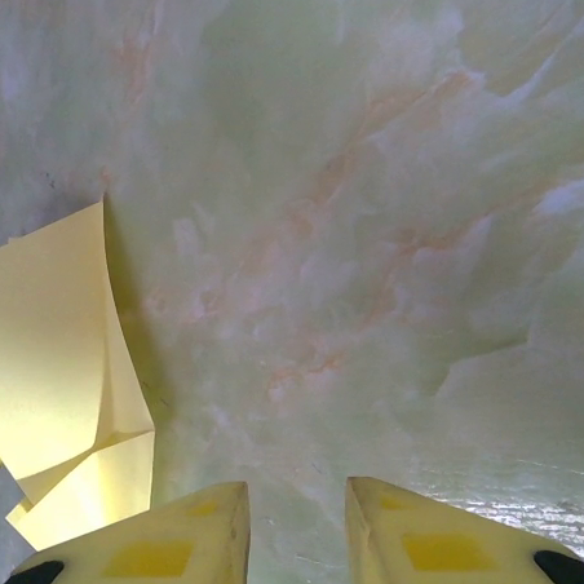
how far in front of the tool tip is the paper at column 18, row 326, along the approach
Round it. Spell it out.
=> eleven centimetres
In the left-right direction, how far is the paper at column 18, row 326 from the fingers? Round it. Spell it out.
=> left eleven centimetres
